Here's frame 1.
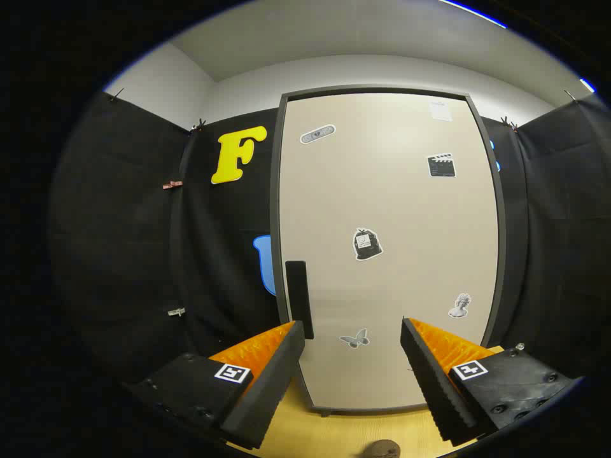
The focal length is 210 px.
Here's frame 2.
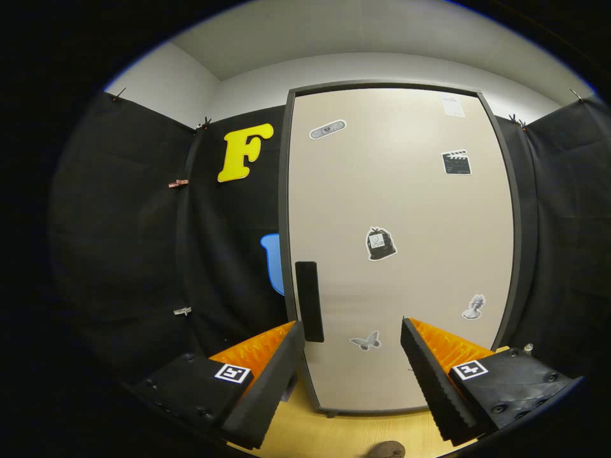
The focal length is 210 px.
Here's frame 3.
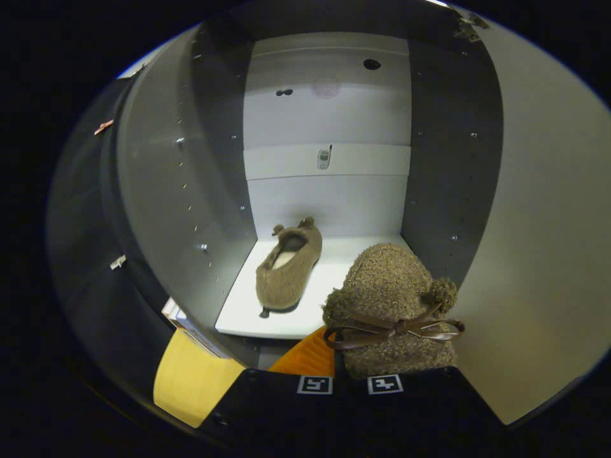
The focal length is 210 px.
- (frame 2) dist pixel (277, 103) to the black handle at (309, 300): 1108 millimetres
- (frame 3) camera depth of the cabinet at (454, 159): 209 millimetres
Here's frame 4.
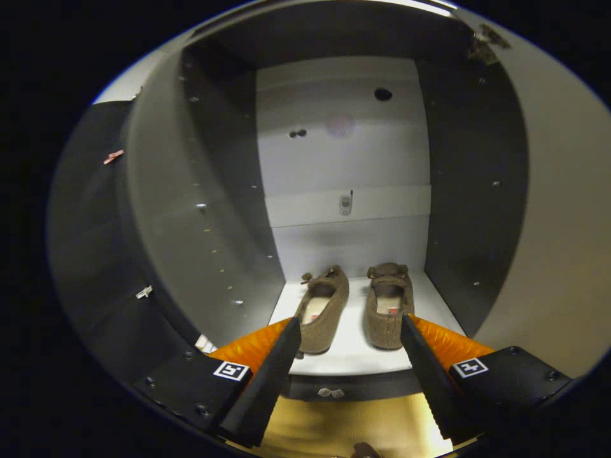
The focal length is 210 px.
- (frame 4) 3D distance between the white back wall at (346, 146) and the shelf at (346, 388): 461 millimetres
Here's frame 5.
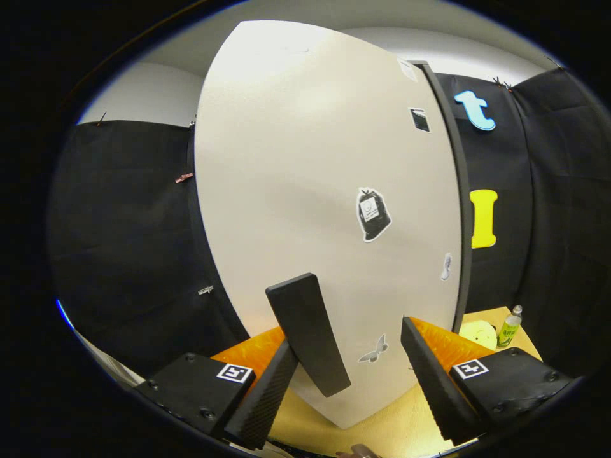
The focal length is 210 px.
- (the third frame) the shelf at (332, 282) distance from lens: 325 millimetres
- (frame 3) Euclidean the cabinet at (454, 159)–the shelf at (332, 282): 282 millimetres
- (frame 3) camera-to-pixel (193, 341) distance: 427 millimetres
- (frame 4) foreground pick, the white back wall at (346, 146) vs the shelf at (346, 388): The shelf
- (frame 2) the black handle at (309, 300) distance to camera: 303 millimetres
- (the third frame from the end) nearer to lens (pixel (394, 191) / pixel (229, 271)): Pixel (229, 271)
